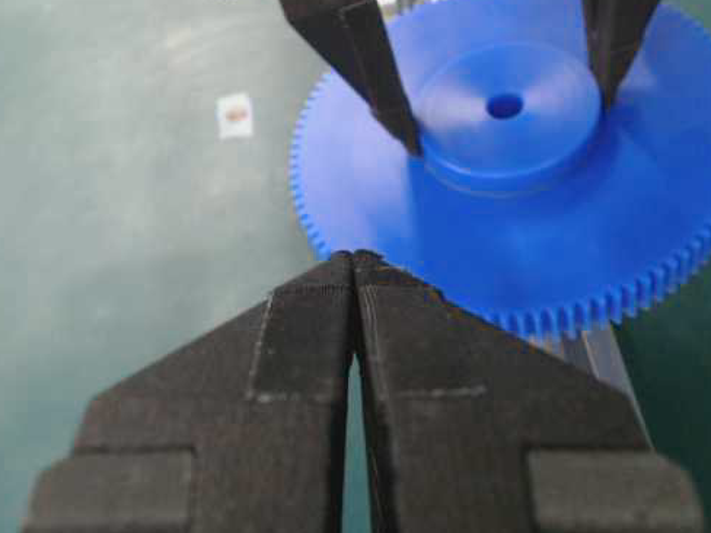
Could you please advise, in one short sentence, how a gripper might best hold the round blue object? Grip it gently on opposite sides of its raised central hub, keeping clear of the teeth.
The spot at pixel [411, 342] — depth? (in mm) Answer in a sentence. Measured from the camera, the spot at pixel [411, 342] is 111 millimeters away.
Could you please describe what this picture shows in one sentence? A wrist or gripper camera view shows dark gripper fingers in the foreground and a blue toothed gear with a raised central hub, held between two other dark jaws above a green surface.
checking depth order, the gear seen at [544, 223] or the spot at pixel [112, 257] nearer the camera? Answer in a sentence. When the gear seen at [544, 223] and the spot at pixel [112, 257] are compared by distance to the camera, the closer is the gear seen at [544, 223].
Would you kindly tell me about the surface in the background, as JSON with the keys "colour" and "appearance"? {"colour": "green", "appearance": "plain and mostly smooth, with a small whitish square on it"}
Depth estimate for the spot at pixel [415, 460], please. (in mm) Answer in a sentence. In camera coordinates, the spot at pixel [415, 460] has a depth of 86 millimeters.
